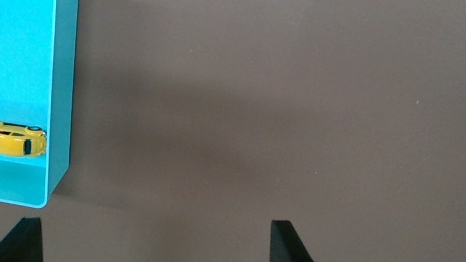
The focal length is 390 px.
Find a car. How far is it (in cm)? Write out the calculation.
Pixel: (14, 139)
Edge pixels: (10, 156), (16, 125)
Size in pixels = √((16 − 10)² + (156 − 125)²) = 32 px
Actual size ≈ 4.7 cm
Distance from the camera = focal length × actual size / size in pixels = 390 × 4.7 / 32 = 57.3 cm
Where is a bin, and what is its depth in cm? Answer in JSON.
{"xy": [65, 88], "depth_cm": 56.4}
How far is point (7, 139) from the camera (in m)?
0.588
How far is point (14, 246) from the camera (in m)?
0.127
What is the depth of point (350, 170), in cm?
58.9
